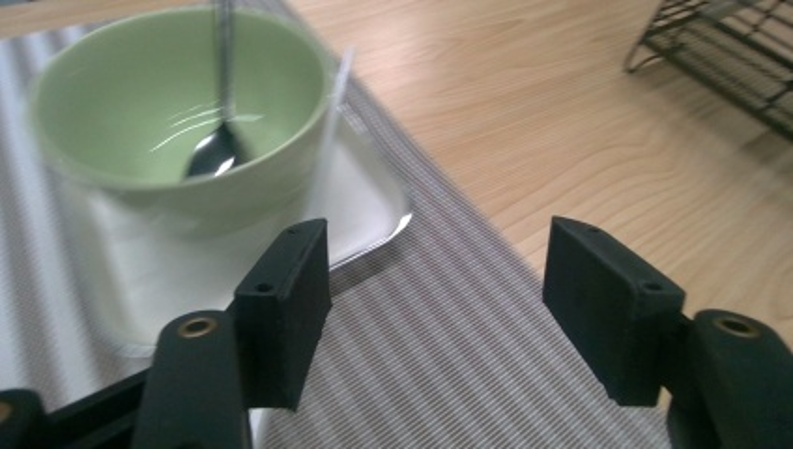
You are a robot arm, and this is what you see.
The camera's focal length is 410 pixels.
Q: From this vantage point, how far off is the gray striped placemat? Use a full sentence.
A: Looking through the camera, the gray striped placemat is about 0.191 meters away.
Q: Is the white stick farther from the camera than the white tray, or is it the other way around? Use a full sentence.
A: Of the white stick and the white tray, the more remote from the camera is the white stick.
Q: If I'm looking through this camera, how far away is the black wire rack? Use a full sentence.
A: Along the camera's viewing axis, the black wire rack is 0.362 meters out.
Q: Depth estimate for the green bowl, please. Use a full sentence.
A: The range from the camera to the green bowl is 0.197 meters.
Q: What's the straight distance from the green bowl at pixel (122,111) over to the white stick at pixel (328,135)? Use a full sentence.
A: The distance separating the green bowl at pixel (122,111) and the white stick at pixel (328,135) is roughly 0.108 meters.
